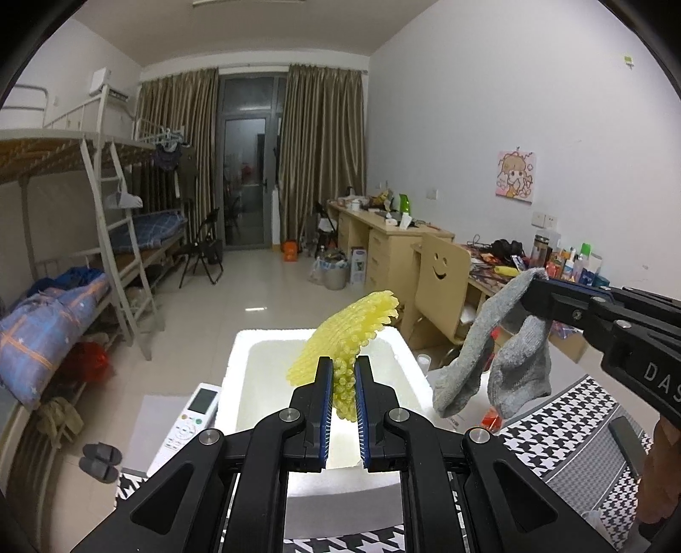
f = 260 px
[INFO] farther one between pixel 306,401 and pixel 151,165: pixel 151,165
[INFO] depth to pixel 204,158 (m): 2.8
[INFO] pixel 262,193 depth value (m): 3.4
